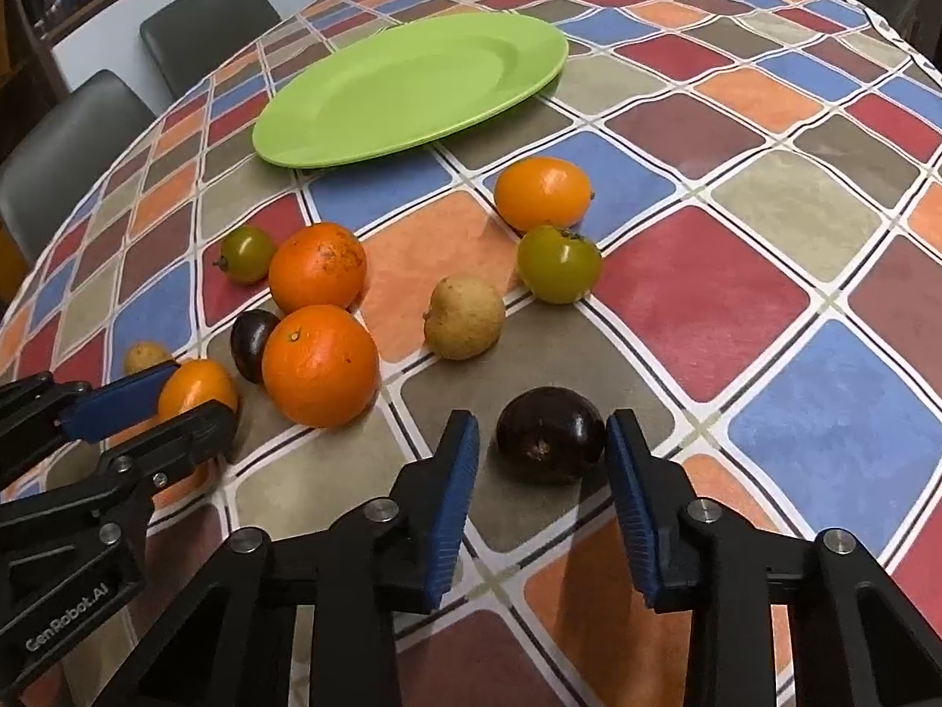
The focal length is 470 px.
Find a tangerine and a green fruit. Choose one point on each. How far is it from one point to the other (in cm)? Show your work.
Tangerine: pixel (540, 190), depth ≈ 17.1 cm
Green fruit: pixel (247, 251), depth ≈ 17.8 cm
Difference across the image ≈ 13.2 cm
Depth difference = 17.8 - 17.1 = 0.7 cm
Straight-line distance = √(difference across the image² + depth difference²) = √(13.2² + 0.7²) = 13.2 cm
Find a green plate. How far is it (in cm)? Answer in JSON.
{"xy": [410, 84], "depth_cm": 28.8}
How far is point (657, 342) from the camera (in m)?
0.15
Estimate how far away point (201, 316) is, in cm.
18.2
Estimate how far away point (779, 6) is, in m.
0.38
